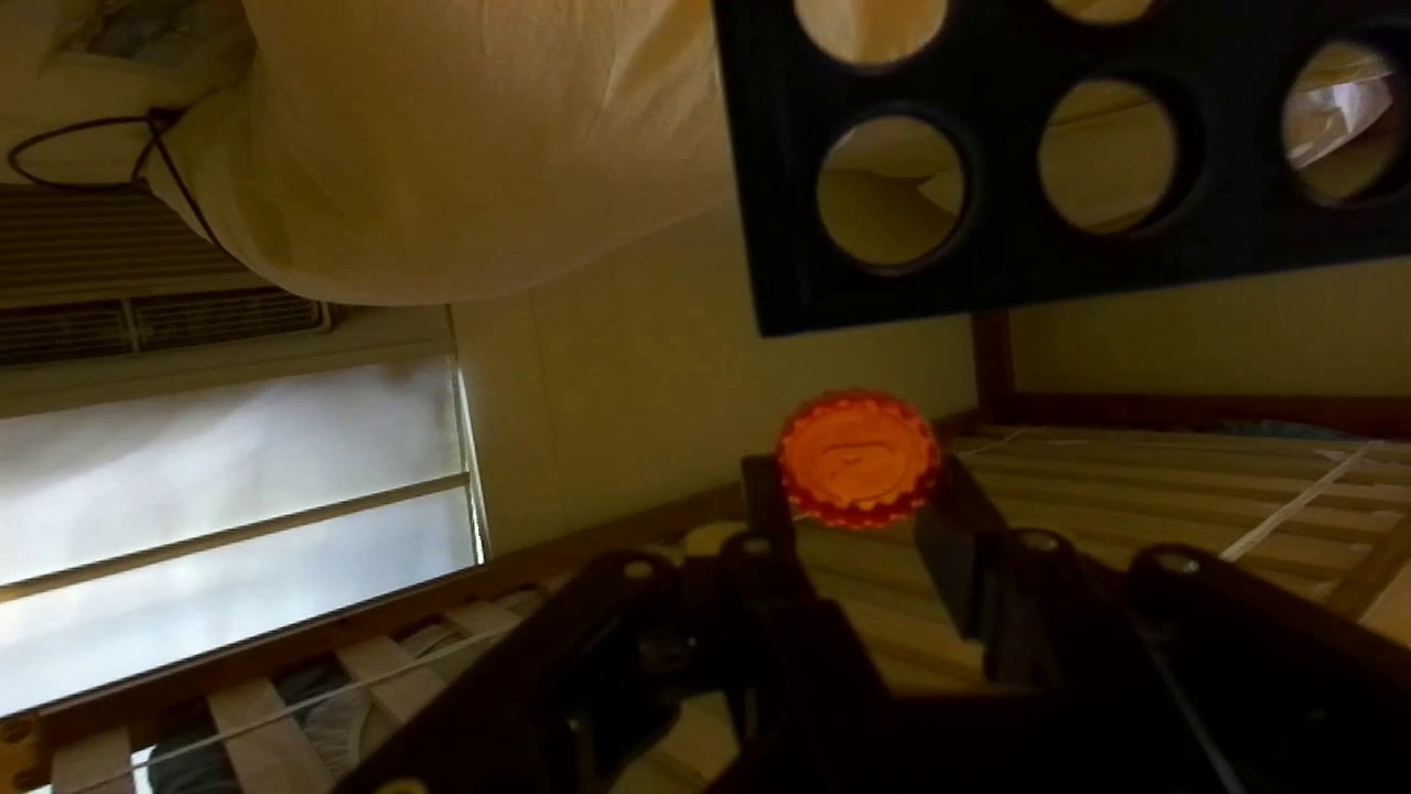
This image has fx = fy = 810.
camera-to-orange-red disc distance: 150 mm.
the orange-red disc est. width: 30 mm.
